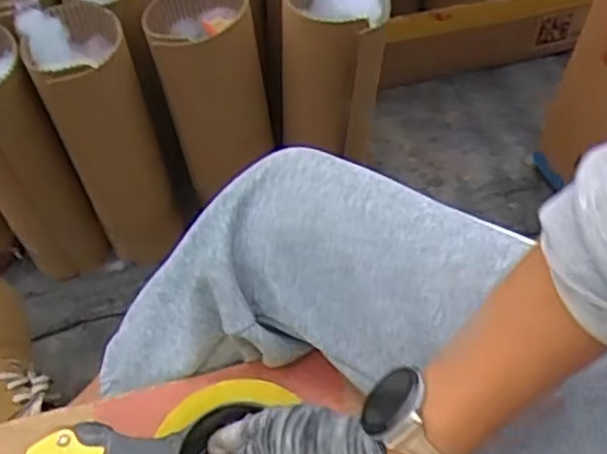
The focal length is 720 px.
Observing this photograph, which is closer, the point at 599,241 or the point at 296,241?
the point at 599,241

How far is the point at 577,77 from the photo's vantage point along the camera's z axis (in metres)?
0.78

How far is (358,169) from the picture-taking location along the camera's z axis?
48.4 cm

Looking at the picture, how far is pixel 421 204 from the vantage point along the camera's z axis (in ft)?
1.56

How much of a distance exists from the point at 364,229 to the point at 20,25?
328mm

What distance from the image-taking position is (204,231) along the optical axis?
504mm

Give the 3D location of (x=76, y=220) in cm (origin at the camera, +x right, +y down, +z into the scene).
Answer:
(-22.9, -0.7, 72.9)

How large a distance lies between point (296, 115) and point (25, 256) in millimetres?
339

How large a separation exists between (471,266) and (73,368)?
1.548 ft

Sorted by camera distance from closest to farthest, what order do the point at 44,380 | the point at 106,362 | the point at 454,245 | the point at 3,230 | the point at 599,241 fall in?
the point at 599,241
the point at 454,245
the point at 106,362
the point at 44,380
the point at 3,230

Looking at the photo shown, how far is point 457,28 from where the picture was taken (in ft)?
2.93

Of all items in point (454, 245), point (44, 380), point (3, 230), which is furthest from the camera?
point (3, 230)

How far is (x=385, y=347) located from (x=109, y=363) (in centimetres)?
21.9

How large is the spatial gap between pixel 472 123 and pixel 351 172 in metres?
0.51

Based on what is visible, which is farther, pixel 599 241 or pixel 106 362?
pixel 106 362

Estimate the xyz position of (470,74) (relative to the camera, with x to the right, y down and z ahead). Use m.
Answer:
(0.229, -0.209, 0.981)

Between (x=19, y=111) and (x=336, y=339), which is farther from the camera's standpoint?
(x=19, y=111)

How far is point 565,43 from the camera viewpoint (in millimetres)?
996

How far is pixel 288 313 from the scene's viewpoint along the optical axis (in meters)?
0.48

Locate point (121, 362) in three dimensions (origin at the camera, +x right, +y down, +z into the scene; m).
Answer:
(-0.133, 0.099, 0.533)

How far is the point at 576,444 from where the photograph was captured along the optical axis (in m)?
0.42

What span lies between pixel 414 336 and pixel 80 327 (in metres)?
0.45

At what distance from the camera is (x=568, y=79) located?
79.4 cm
